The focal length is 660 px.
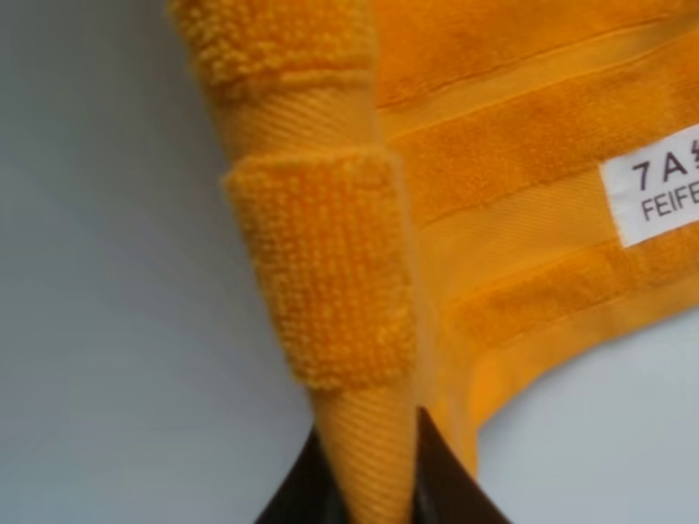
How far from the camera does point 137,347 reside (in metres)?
0.20

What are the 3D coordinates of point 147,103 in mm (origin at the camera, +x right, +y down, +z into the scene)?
(-56, -44, 183)

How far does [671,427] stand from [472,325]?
0.313ft

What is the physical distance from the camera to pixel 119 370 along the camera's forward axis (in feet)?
0.66

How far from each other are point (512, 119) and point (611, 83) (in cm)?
3.1

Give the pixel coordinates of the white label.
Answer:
(655, 191)

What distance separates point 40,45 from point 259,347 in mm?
103

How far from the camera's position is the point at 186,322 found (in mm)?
201

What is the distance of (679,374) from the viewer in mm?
235

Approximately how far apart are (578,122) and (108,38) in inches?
5.24

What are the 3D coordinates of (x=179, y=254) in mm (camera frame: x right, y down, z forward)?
(-50, -3, 195)

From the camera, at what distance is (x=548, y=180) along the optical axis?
0.655 ft

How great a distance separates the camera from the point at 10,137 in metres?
0.18

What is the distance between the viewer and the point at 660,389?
0.773 feet

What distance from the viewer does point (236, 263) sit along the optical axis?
0.20 metres
